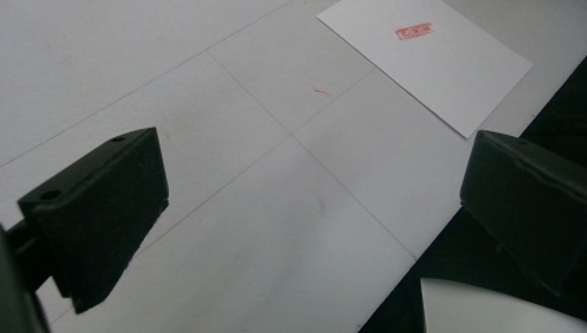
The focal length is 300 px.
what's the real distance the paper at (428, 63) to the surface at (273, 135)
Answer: ~13.8 cm
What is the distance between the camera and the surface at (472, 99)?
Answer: The surface at (472, 99) sits about 22.3 cm away.
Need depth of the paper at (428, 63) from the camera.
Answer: 23.3 cm or so.
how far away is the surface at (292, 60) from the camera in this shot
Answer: The surface at (292, 60) sits about 22.2 cm away.
